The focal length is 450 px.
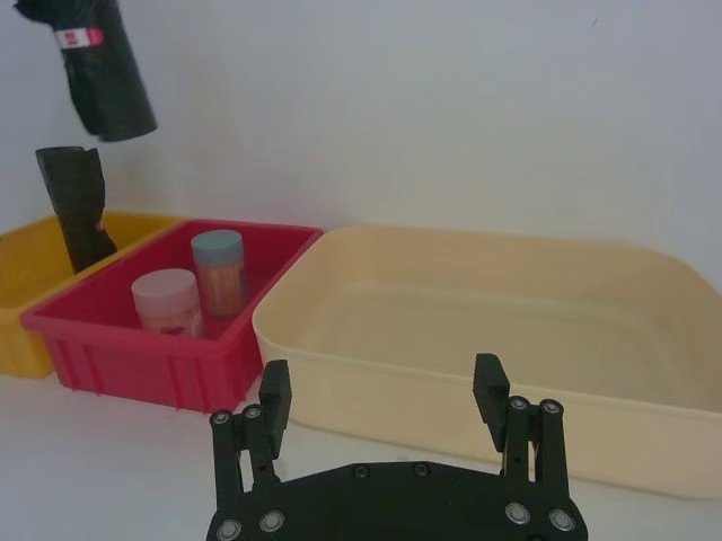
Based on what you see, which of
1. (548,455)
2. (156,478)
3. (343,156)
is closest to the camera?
(548,455)

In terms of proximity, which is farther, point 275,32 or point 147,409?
point 275,32

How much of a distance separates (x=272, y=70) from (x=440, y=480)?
1.534ft

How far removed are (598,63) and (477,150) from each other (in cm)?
12.8

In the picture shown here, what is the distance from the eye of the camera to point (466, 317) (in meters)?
0.467

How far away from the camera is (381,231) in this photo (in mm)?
494

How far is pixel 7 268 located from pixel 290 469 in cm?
43.1

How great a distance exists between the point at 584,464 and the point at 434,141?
1.064 feet

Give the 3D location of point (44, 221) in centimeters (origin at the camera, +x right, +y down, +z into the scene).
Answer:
(-38.4, -5.9, 52.9)

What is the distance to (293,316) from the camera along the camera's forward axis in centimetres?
40.9

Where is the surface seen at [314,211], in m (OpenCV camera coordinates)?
(-0.059, -0.072, 0.538)

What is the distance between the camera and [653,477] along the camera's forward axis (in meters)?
0.282

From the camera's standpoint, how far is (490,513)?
0.100 m

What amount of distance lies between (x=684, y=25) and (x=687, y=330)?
26.1cm

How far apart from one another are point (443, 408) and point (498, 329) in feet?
0.590

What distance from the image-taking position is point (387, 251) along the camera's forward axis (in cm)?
50.1

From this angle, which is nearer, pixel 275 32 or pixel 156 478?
pixel 156 478

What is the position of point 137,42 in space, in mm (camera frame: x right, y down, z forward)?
(-253, -256, 491)

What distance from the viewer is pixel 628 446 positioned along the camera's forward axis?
0.272m

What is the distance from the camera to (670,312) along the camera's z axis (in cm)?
41.8

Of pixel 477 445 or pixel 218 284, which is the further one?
pixel 218 284

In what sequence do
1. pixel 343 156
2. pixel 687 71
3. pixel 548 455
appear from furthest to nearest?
pixel 343 156 > pixel 687 71 > pixel 548 455

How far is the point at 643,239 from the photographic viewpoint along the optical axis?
17.80 inches
